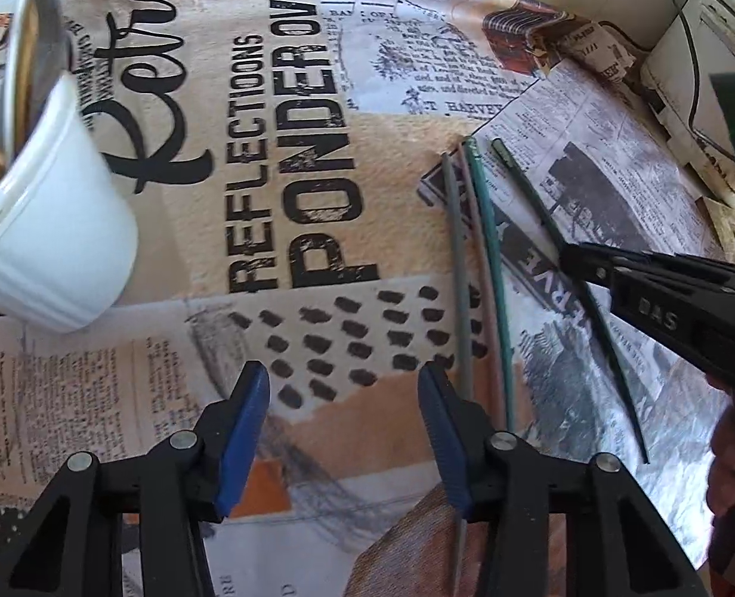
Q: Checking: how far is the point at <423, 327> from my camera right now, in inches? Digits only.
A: 6.7
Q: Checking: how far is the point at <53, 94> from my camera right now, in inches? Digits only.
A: 2.8
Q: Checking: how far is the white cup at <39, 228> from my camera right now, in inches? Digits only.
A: 3.1
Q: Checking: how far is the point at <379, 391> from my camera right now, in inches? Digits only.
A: 6.2
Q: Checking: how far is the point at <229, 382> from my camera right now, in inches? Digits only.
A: 5.7
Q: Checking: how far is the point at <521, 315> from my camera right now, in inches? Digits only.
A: 7.1
